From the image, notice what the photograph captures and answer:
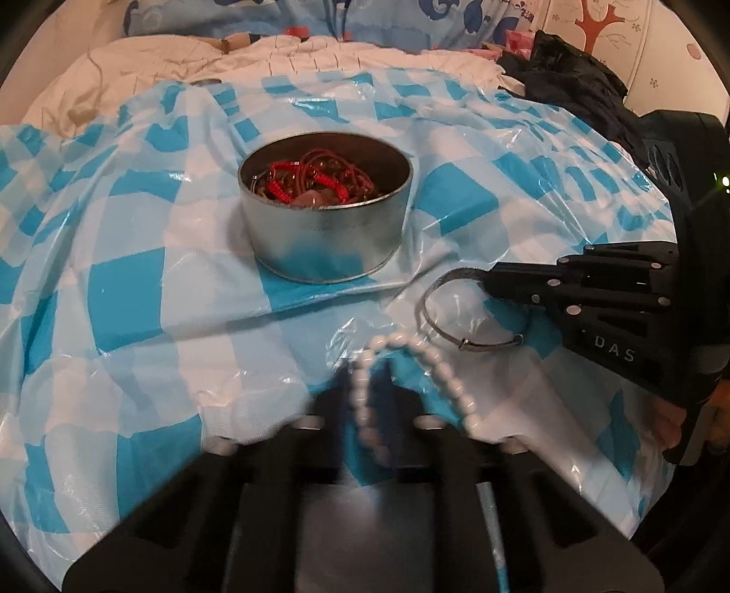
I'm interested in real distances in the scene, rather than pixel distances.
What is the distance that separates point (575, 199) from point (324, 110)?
311 millimetres

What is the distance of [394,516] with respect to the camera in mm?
76

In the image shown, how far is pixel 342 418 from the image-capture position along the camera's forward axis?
0.08 m

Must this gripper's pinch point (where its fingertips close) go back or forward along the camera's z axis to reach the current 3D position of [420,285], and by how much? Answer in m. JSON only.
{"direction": "forward", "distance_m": 0.026}

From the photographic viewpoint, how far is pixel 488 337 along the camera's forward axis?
0.14 metres

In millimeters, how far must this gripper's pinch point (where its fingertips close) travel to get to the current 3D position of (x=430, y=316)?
47

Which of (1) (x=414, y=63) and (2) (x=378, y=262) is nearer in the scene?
(2) (x=378, y=262)

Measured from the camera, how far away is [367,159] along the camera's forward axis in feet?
0.56

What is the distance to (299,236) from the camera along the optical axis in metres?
0.12

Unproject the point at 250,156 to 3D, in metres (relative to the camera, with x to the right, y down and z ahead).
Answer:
(-0.067, -0.084, 0.143)

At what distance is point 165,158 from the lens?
0.619 feet

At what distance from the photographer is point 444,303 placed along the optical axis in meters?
0.15

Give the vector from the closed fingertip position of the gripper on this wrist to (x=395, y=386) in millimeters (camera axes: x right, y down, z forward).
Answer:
(13, -2, -30)

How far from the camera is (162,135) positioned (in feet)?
0.66

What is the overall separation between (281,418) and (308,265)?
7.3 cm

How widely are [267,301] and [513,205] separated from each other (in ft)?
0.59

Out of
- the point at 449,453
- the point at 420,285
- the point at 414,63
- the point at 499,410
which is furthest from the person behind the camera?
the point at 414,63

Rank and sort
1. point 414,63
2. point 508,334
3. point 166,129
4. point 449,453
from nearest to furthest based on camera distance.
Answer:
point 449,453 → point 508,334 → point 166,129 → point 414,63

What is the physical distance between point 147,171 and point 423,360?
0.25 metres

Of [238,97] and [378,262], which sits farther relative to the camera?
[238,97]

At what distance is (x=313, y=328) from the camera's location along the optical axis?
0.14 metres

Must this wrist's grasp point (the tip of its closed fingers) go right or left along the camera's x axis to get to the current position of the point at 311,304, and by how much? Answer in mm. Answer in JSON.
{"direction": "left", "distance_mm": 25}

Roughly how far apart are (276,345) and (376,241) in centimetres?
7.0

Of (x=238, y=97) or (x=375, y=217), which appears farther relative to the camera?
(x=238, y=97)

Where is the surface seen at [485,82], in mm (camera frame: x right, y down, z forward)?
(375, -658, 612)

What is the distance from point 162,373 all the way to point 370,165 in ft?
0.57

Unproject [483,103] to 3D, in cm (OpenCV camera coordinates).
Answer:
(19.1, -30.6, 33.6)
